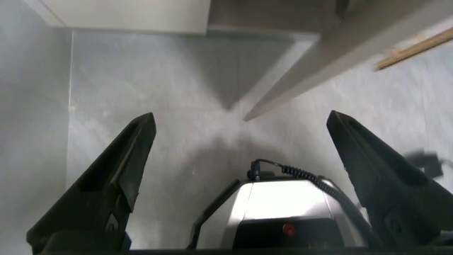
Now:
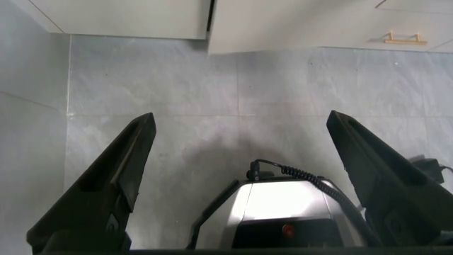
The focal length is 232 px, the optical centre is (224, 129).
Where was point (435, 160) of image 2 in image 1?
[435, 154]
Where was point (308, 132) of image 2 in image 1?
[309, 126]
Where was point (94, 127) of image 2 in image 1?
[96, 121]
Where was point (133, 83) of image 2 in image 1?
[134, 77]
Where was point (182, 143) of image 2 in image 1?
[183, 137]
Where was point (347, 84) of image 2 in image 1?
[347, 79]
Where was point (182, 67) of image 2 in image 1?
[183, 62]
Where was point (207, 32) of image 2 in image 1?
[208, 26]
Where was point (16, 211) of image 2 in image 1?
[20, 202]
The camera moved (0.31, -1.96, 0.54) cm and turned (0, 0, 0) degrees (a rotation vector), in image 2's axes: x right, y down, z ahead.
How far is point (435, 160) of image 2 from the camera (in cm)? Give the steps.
Same point in image 1: (435, 154)
Lens distortion: too large to triangulate
Depth ≈ 88.0 cm
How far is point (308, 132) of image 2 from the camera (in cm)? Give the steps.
Same point in image 1: (309, 126)
Lens distortion: small
With the camera's turn undone = (309, 126) rotated by (0, 0, 0) degrees = (309, 126)
Disparity in y = 126 − 132 = -6 px, too small to triangulate
Depth ≈ 86.2 cm
